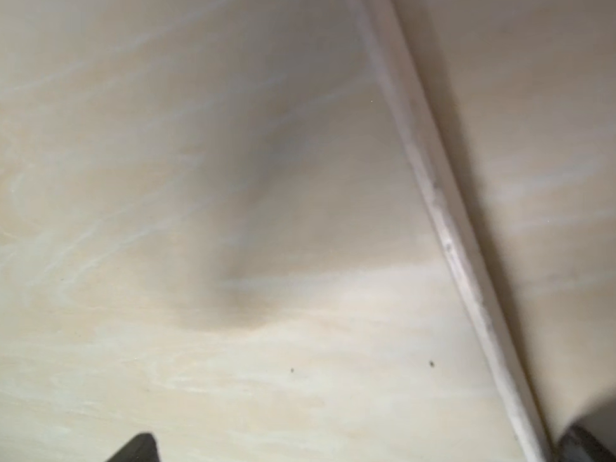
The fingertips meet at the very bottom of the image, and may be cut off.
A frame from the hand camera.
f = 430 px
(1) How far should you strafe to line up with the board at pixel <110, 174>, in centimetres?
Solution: 5.9 cm to the left
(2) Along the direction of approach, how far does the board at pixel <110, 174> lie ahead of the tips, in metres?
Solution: 0.032 m
